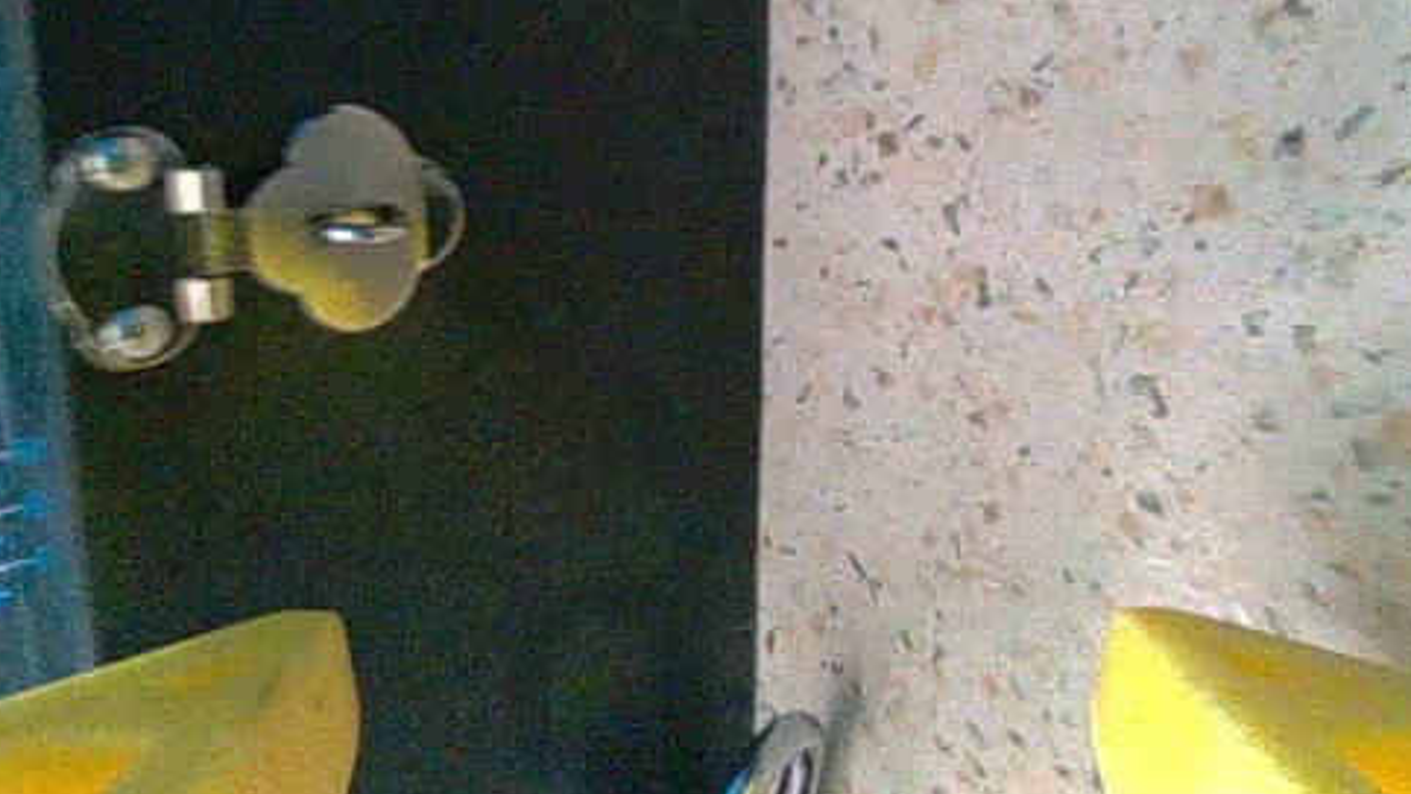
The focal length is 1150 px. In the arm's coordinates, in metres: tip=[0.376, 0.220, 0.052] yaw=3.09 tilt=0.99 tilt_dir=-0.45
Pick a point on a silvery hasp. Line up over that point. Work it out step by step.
Silvery hasp: at (250, 232)
Where the gripper would land: (1068, 543)
Error right in the picture ≈ -0.047 m
Error up in the picture ≈ 0.034 m
Picture right, in the arm's axes = (cos(yaw), sin(yaw)) = (cos(3.09), sin(3.09)) = (-0.999, 0.052)
Picture up, in the arm's axes = (-sin(yaw), cos(yaw)) = (-0.052, -0.999)
Move = error right × picture right + error up × picture up = -0.047 × (-0.999, 0.052) + 0.034 × (-0.052, -0.999) = (0.045, -0.036) m
Goal = tip + move = (0.376, 0.220) + (0.045, -0.036) = (0.421, 0.184) m
Length of the move = √(0.045² + (-0.036)²) = 0.058 m
Lined up to begin with (within 0.02 m)? 0.058 ≥ 0.02, so no
